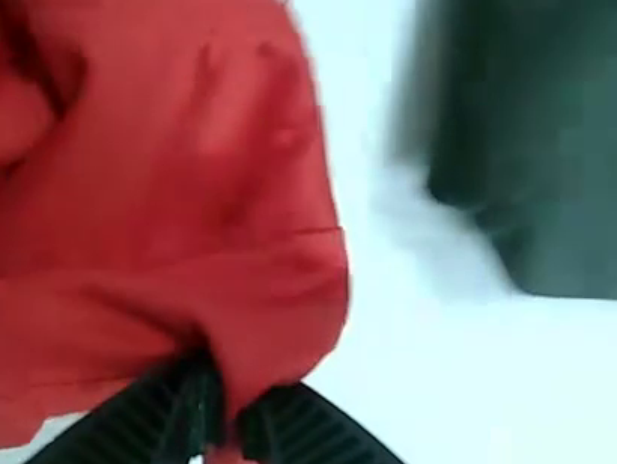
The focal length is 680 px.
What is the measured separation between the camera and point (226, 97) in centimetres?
13.6

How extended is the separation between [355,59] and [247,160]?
1.63 inches

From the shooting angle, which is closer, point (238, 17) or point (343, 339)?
point (238, 17)

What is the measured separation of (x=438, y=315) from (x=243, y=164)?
0.241ft

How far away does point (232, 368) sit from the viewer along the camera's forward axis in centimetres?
12.7

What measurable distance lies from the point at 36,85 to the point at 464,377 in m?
0.129

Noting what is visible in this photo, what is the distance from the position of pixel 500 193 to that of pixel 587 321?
2.27 inches

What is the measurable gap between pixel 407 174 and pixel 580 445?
93mm

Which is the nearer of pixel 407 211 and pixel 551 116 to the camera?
pixel 551 116

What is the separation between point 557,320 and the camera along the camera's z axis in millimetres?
182

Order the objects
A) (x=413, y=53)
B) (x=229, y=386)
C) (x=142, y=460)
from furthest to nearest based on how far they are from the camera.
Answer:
(x=413, y=53) > (x=229, y=386) > (x=142, y=460)

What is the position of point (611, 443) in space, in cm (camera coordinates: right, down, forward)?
(8.4, 5.9, 19.3)

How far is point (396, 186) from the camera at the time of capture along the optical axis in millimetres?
170

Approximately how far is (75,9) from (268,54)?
0.124 ft

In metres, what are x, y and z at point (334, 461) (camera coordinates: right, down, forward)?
(0.004, 0.035, 0.102)

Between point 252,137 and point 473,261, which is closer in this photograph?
point 252,137

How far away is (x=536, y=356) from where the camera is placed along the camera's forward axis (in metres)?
0.185

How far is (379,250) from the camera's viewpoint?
0.175 meters

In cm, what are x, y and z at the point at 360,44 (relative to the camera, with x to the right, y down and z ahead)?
(1.2, -4.3, 16.0)

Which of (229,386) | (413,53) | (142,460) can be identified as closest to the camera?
(142,460)

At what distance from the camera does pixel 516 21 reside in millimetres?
142

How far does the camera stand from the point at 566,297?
0.158m

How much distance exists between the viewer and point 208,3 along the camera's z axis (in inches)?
5.33
